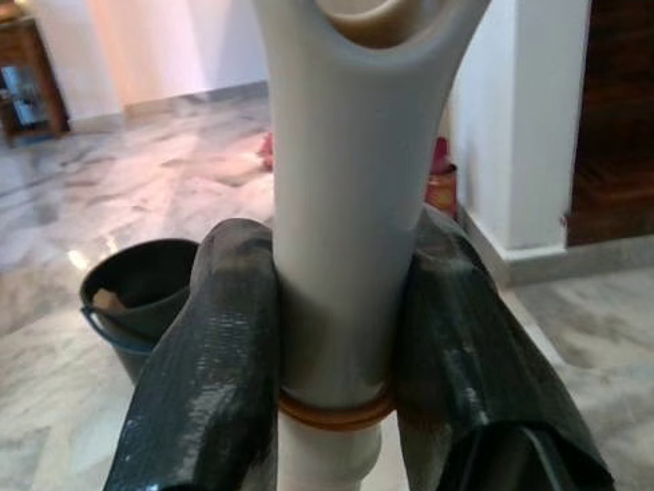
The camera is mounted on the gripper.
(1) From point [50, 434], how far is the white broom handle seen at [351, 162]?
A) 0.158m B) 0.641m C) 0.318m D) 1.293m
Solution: D
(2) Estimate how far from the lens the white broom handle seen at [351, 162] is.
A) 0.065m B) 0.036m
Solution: A
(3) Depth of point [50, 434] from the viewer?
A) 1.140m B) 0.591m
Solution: A
